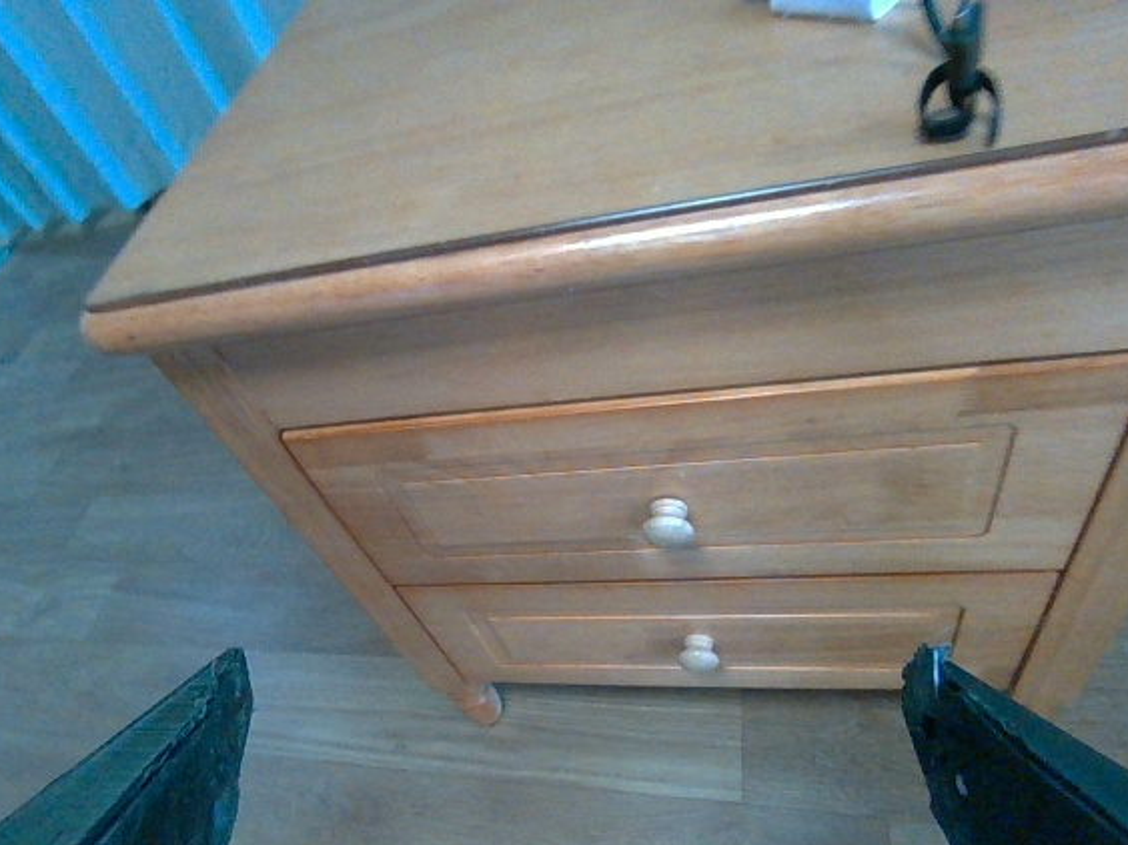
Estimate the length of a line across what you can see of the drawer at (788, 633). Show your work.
Actual size ≈ 36.7 cm
Edge pixels: (440, 641), (1033, 629)
Size in pixels = √((1033 − 440)² + (641 − 629)²) = 593 px
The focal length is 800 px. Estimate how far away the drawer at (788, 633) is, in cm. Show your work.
Distance = focal length × actual size / size in pixels = 800 × 36.7 / 593 = 49.5 cm
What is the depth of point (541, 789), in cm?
66.6
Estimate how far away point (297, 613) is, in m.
0.861
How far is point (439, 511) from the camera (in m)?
0.436
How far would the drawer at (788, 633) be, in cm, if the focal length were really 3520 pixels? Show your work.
Distance = focal length × actual size / size in pixels = 3520 × 36.7 / 593 = 217.8 cm
